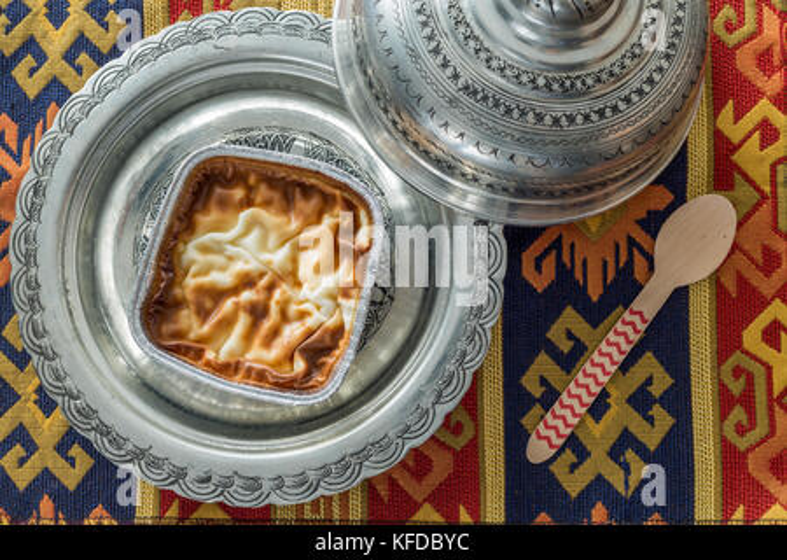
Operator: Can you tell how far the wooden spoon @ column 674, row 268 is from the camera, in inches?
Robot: 25.6 inches.
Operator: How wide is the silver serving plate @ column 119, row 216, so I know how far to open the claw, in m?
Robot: 0.232 meters.
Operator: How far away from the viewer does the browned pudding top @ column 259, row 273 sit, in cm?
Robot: 61.2 centimeters.
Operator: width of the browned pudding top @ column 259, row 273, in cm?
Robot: 10.5 centimeters.
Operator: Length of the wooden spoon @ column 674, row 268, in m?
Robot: 0.165 meters.
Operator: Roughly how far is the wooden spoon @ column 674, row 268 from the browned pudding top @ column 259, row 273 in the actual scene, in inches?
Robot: 8.3 inches.
